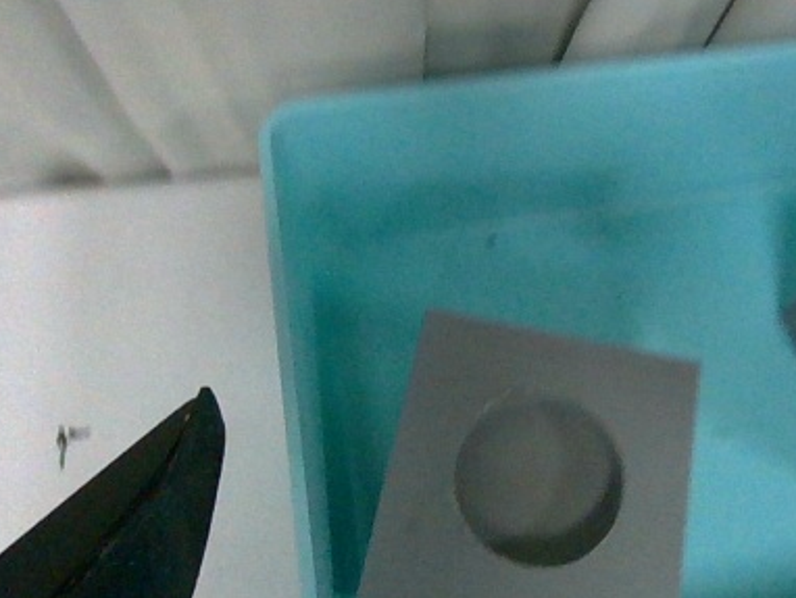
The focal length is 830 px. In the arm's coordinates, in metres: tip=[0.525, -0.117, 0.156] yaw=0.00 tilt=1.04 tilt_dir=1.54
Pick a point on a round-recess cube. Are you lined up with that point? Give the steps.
Round-recess cube: pixel (436, 555)
Going straight down, the gripper lands at: (453, 571)
Offset right in the picture ~ -0.005 m
Offset up in the picture ~ 0.004 m
Picture right, in the arm's axes = (cos(yaw), sin(yaw)) = (cos(0.00), sin(0.00)) = (1.000, 0.000)
Picture up, in the arm's axes = (-sin(yaw), cos(yaw)) = (0.000, 1.000)
Move = offset right * picture right + offset up * picture up = -0.005 * (1.000, 0.000) + 0.004 * (0.000, 1.000) = (-0.005, 0.004) m
Target = tip + move = (0.525, -0.117) + (-0.005, 0.004) = (0.520, -0.113) m
Length of the move = sqrt((-0.005)**2 + 0.004**2) = 0.006 m
Lined up (within 0.02 m)? 0.006 < 0.02, so yes
